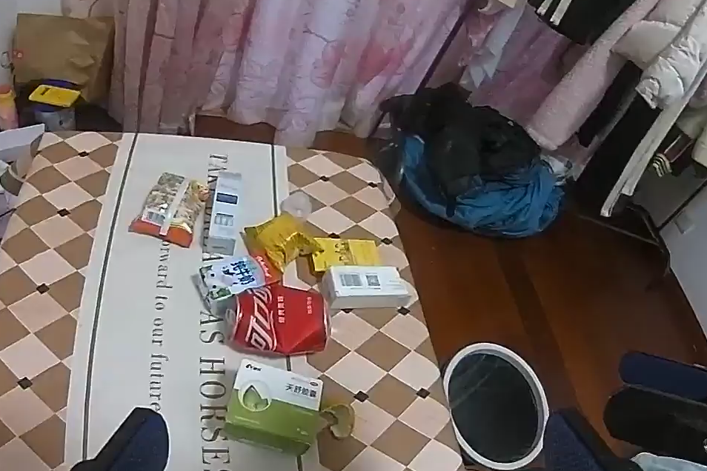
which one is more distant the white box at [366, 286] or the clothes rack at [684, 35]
That's the clothes rack.
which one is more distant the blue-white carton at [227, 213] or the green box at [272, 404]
That's the blue-white carton.
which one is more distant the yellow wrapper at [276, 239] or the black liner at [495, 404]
That's the black liner.
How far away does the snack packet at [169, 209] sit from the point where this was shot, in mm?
Its depth is about 530 millimeters.
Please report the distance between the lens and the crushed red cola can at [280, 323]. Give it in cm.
48.5 centimeters or so.
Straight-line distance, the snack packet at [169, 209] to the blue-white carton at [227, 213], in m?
approx 0.075 meters
